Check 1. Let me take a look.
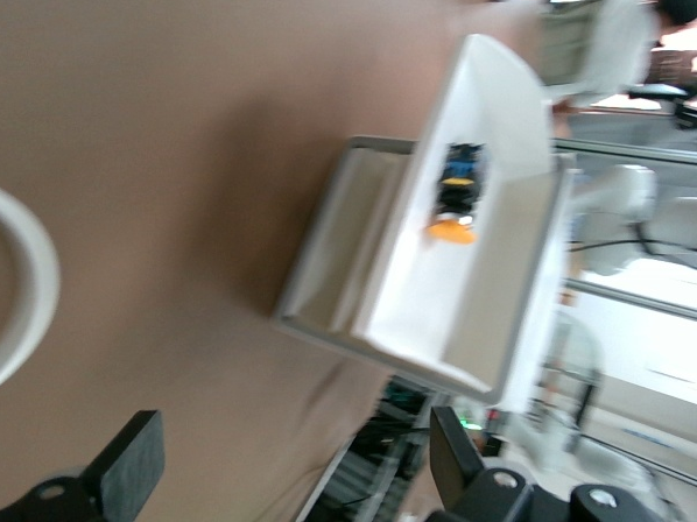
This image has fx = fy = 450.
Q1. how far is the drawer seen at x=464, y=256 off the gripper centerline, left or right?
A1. 15.6 centimetres right

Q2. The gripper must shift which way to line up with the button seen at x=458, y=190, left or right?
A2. right

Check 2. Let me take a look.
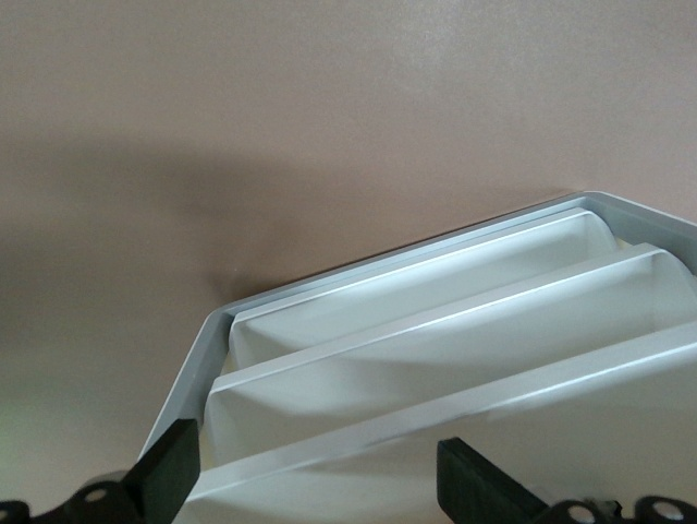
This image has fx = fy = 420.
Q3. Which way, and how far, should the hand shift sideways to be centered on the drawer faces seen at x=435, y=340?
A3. 5.4 centimetres right

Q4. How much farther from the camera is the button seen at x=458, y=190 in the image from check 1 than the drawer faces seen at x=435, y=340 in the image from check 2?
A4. 16.7 centimetres

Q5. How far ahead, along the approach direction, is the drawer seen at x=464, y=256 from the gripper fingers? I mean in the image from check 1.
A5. around 32.2 centimetres

